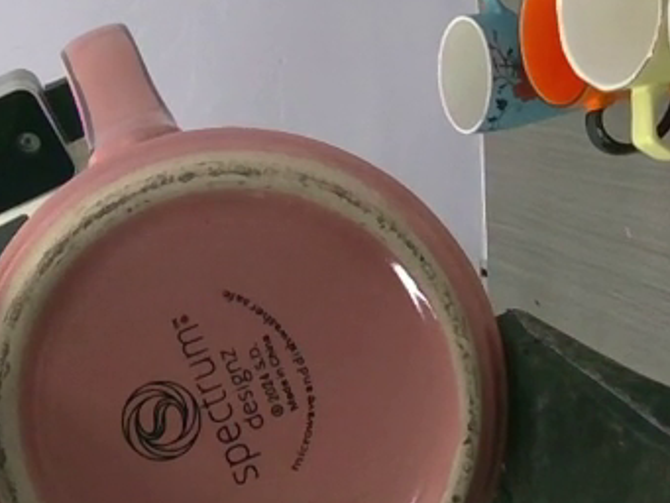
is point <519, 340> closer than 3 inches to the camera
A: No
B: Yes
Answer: A
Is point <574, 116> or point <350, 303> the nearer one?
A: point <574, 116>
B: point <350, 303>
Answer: B
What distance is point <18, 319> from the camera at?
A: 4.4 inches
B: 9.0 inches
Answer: A
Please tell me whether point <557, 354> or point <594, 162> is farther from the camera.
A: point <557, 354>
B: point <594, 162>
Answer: B
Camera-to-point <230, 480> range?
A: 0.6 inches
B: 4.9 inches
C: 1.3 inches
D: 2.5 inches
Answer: B
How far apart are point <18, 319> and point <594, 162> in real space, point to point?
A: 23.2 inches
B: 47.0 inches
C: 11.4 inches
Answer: A
